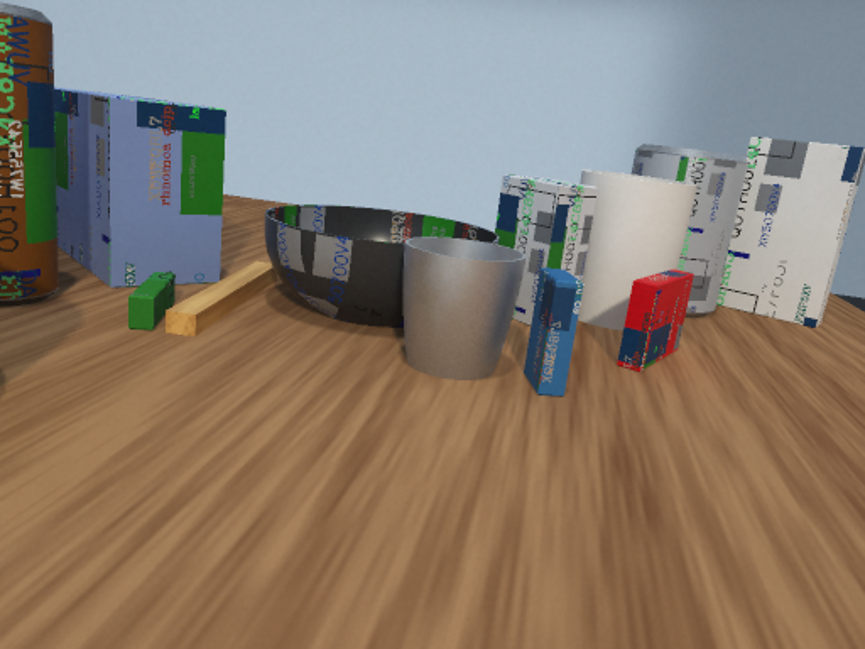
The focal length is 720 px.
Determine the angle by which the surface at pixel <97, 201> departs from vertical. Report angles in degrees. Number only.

0

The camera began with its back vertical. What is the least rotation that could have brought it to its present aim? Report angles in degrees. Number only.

15

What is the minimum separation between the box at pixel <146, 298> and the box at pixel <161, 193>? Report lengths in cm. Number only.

3

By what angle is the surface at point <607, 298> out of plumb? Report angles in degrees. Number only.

4

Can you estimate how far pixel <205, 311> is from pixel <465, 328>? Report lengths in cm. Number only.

13

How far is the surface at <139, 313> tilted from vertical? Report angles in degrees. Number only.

0

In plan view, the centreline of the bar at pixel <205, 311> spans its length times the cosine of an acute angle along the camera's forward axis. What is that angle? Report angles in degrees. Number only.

3

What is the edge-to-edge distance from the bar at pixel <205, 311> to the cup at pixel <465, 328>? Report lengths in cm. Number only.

9

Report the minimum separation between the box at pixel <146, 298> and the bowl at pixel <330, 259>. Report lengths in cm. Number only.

5

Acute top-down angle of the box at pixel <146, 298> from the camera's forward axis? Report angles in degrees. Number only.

11

